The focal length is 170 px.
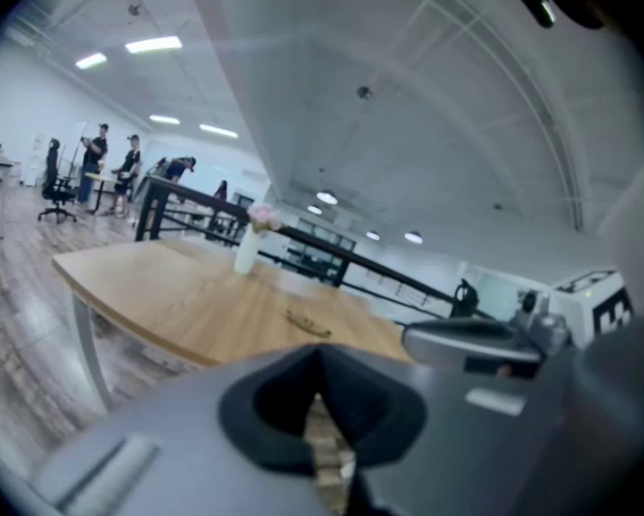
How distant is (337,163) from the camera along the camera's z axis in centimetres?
426.4

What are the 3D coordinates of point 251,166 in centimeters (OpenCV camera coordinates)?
(-209.7, -276.9, 456.8)

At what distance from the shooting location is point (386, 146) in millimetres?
3143

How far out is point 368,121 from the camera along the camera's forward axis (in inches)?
104.25

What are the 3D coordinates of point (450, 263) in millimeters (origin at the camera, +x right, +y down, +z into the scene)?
(4506, 172, 5269)

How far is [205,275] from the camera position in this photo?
493 millimetres

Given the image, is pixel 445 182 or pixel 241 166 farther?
pixel 241 166

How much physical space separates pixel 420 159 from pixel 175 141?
263.14 inches

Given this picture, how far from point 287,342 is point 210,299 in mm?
228

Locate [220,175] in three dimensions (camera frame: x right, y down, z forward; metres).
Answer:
(-2.917, -2.415, 4.248)

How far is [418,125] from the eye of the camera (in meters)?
2.329

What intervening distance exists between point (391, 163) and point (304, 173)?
9.341 ft

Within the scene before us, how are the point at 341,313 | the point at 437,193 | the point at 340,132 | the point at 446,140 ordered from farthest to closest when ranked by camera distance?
the point at 437,193
the point at 340,132
the point at 446,140
the point at 341,313

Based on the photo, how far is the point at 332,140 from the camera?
347.3 centimetres

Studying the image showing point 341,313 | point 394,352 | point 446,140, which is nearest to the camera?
point 394,352

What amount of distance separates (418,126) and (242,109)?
279.8cm

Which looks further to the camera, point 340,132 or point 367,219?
point 367,219

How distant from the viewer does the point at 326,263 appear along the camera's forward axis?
7214 mm

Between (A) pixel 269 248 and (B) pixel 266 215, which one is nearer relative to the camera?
(B) pixel 266 215

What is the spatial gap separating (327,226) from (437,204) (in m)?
4.163

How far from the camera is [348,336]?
1.671 feet

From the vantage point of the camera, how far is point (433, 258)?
19.057 ft

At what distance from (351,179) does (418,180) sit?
1896 millimetres
